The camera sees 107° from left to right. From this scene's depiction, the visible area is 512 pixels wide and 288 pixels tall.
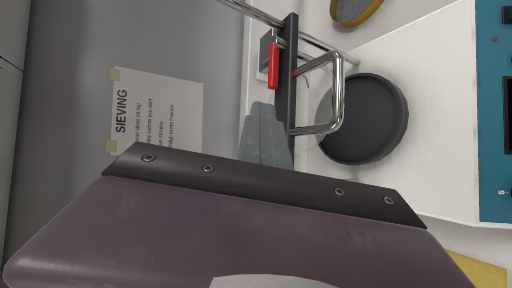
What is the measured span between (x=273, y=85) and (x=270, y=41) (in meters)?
0.07

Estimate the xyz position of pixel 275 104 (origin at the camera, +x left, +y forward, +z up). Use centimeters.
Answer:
(-2.9, 28.4, 5.9)

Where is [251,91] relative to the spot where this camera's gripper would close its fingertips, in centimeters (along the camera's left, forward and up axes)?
(1.9, 40.2, 13.2)

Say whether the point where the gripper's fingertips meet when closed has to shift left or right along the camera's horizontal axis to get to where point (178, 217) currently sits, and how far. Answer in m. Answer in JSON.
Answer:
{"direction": "left", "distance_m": 0.025}

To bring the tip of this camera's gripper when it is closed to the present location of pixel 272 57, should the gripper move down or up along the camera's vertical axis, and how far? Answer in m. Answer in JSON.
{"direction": "up", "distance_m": 0.090}

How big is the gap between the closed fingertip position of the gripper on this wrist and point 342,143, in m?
0.26

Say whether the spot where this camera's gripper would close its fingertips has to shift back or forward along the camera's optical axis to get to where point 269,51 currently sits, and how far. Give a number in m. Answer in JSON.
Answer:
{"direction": "forward", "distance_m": 0.085}

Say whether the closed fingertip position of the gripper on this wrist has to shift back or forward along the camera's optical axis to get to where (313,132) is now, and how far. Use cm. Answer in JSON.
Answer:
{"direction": "forward", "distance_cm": 3.7}

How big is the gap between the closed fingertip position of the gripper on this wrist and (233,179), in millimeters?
124

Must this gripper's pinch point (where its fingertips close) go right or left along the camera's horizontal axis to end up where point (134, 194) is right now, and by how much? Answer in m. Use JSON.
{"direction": "left", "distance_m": 0.039}

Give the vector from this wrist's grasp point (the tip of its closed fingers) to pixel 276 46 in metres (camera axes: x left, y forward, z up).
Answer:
(-0.023, 0.079, 0.105)

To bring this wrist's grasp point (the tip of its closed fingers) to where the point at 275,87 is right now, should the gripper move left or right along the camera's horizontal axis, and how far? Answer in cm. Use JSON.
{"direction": "right", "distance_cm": 2.2}

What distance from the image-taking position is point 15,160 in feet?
1.21

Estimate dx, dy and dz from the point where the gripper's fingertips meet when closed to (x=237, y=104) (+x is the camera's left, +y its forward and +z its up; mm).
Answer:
(65, 432, 99)

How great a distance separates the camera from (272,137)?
0.398ft

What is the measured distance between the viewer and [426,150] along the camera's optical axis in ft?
0.91

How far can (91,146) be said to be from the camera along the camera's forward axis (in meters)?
0.43

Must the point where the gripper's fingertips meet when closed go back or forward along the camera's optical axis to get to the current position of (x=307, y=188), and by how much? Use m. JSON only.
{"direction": "back", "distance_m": 0.112}
